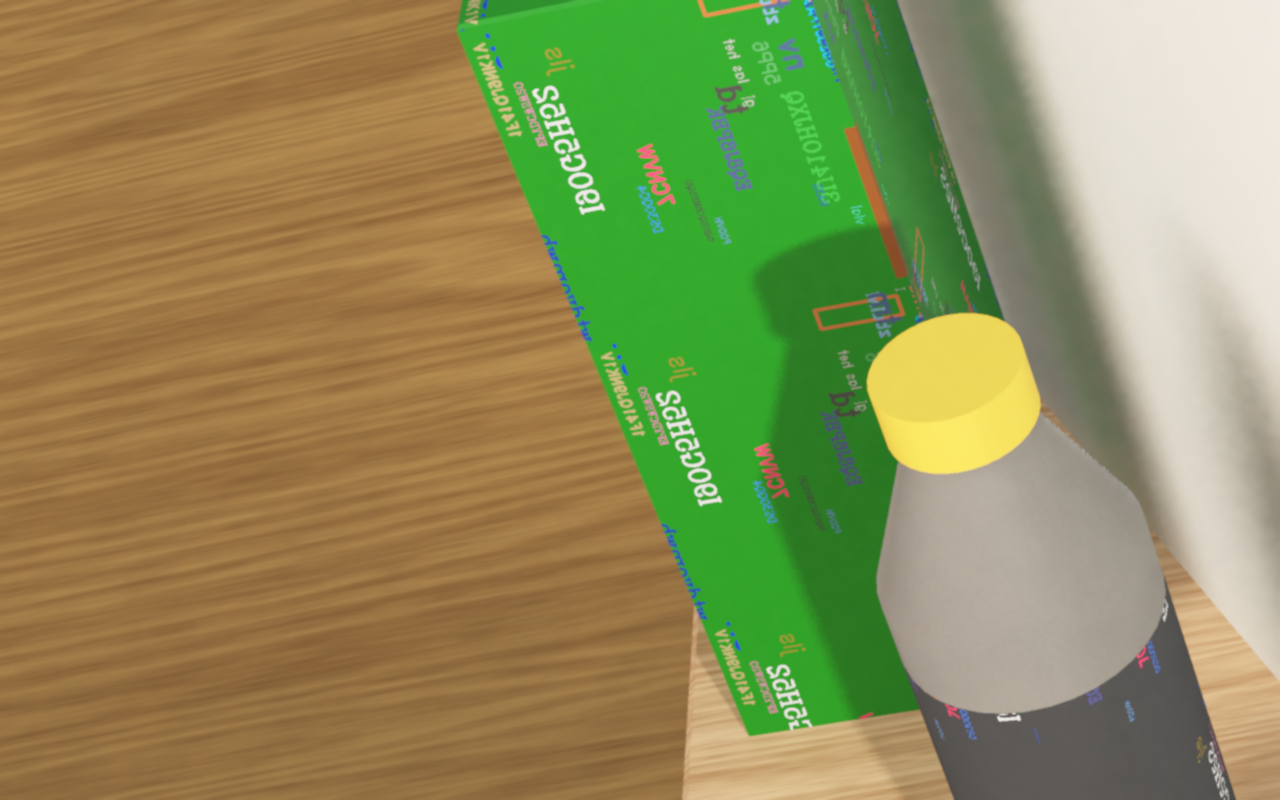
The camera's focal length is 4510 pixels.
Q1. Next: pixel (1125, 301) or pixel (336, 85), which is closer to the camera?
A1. Pixel (1125, 301)

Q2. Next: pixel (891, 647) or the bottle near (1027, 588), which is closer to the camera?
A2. The bottle near (1027, 588)

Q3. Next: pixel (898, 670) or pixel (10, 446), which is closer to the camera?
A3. Pixel (898, 670)

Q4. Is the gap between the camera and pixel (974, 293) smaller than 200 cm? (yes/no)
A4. Yes

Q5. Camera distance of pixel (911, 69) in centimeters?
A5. Approx. 96.7 cm

